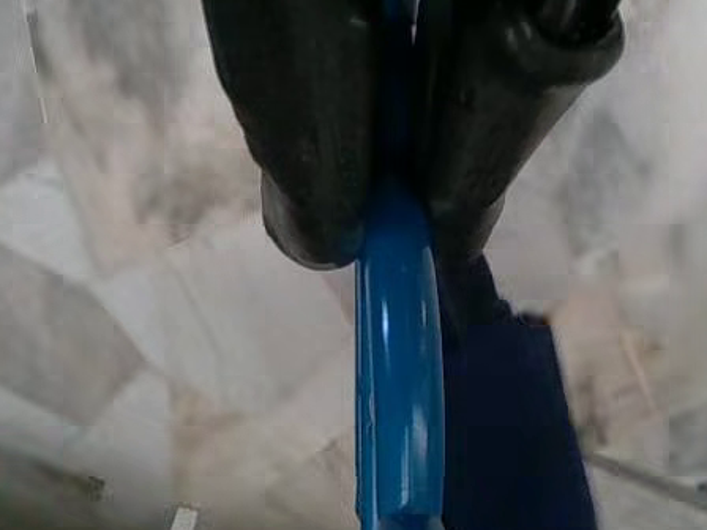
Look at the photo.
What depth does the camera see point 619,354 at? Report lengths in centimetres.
90.2 cm.
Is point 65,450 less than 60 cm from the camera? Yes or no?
No.
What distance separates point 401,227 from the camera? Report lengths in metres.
0.083 m.
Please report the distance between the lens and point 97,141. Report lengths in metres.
0.773 m.
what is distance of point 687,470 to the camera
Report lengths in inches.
40.3 in.
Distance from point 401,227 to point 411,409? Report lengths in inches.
0.9 in.
